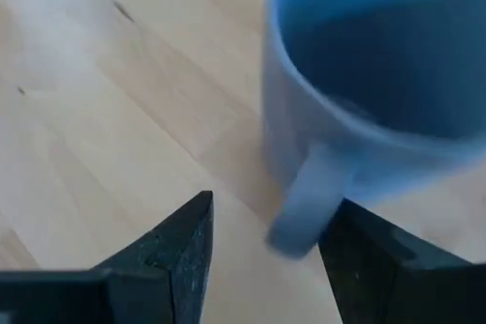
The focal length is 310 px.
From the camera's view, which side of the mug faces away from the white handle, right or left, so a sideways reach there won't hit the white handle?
right
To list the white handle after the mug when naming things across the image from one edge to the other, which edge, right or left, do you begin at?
right
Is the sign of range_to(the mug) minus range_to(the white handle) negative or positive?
positive
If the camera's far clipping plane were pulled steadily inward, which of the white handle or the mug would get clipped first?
the mug
